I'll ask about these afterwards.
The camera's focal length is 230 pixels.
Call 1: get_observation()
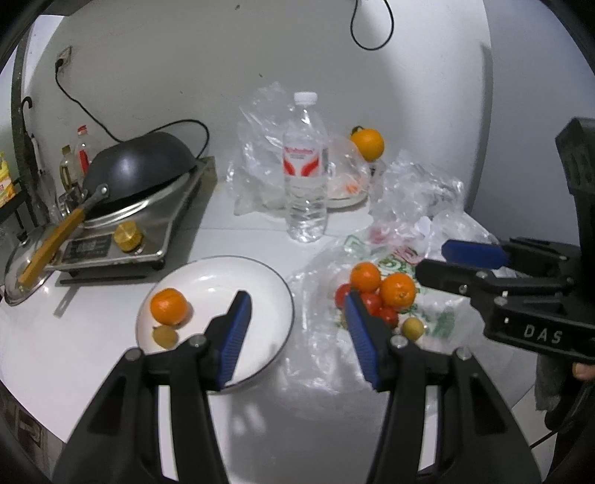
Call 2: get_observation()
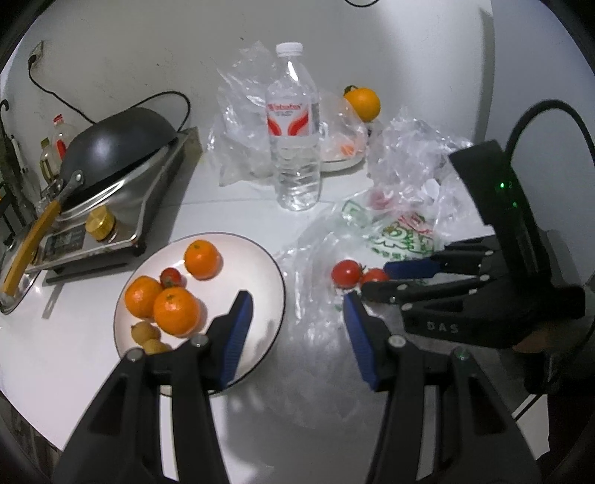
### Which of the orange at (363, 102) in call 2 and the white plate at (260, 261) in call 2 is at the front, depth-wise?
It looks like the white plate is nearer.

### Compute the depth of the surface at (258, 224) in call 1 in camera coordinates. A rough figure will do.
About 419mm from the camera.

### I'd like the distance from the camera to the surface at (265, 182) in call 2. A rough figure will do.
It's roughly 390mm from the lens.

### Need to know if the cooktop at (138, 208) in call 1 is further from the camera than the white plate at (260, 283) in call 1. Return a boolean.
True

